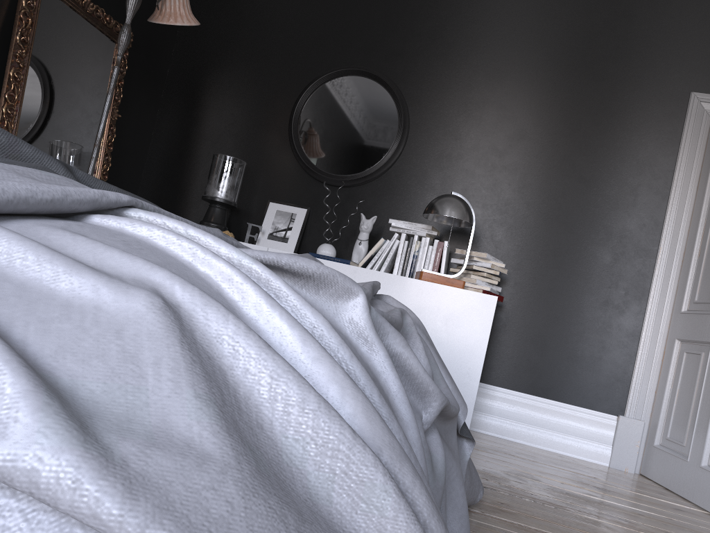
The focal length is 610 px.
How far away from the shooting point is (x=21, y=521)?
438 millimetres

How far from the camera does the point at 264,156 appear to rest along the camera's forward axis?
473cm

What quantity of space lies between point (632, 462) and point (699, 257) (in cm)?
136

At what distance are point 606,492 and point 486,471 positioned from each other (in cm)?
68

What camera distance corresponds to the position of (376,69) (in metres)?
4.60

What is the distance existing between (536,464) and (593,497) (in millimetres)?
515

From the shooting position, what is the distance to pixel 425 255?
4.03 meters

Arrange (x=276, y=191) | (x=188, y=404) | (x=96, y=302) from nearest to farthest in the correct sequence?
(x=188, y=404) < (x=96, y=302) < (x=276, y=191)

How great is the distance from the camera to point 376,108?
4542 mm

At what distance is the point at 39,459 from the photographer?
0.43 meters

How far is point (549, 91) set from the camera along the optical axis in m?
4.31

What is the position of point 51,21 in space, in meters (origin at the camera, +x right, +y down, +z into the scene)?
(-1.82, -1.54, 3.68)

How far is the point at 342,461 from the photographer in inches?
25.4

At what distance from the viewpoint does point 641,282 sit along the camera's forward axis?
406 cm

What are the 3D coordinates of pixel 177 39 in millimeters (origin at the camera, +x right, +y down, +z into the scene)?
(-1446, -1941, 5000)

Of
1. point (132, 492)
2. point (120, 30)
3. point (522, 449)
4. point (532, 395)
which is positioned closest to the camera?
point (132, 492)

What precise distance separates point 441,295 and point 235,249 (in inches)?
112

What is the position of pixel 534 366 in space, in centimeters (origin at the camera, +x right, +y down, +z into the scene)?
(121, 59, 416)

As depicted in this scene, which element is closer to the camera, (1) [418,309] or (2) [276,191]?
(1) [418,309]

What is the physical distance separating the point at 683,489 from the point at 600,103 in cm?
252

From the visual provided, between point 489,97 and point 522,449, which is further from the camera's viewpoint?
point 489,97

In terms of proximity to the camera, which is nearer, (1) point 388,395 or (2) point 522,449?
(1) point 388,395

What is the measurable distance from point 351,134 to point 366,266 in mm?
1056
